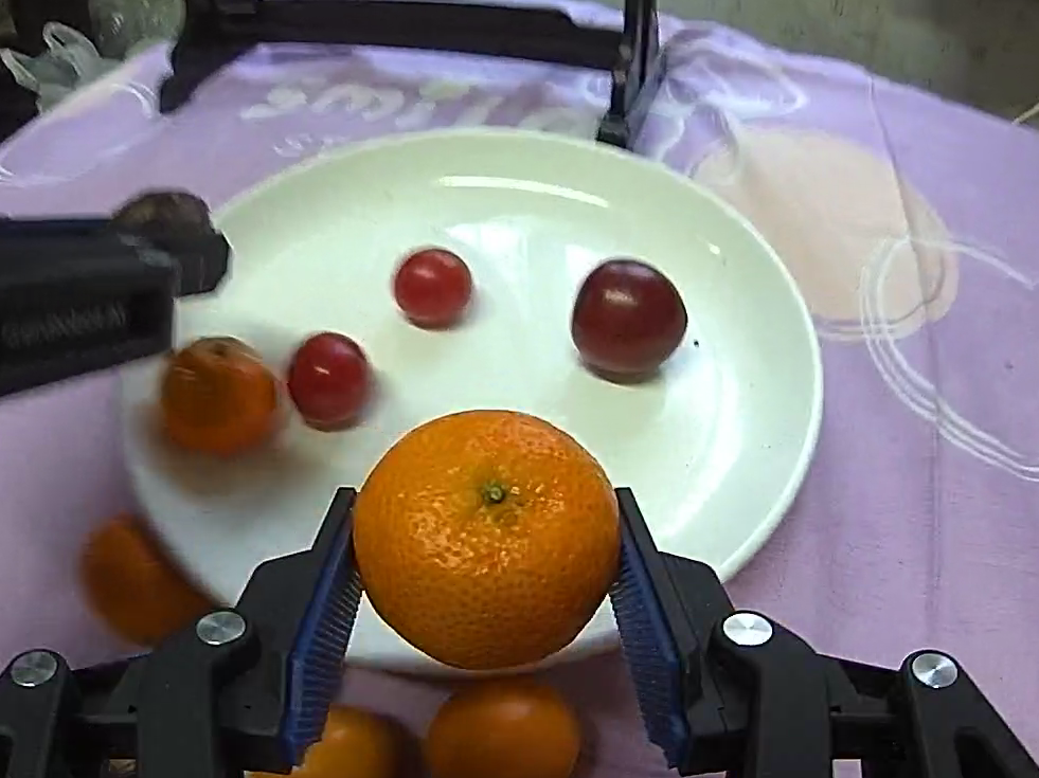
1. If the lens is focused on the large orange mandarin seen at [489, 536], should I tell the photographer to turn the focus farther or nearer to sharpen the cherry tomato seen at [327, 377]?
farther
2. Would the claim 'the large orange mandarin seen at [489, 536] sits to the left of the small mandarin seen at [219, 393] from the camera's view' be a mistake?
yes
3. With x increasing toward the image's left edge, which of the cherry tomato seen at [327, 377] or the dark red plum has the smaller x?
the dark red plum
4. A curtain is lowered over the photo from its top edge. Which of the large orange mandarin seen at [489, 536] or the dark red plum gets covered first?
the dark red plum
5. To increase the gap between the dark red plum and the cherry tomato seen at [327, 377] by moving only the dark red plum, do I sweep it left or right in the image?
right
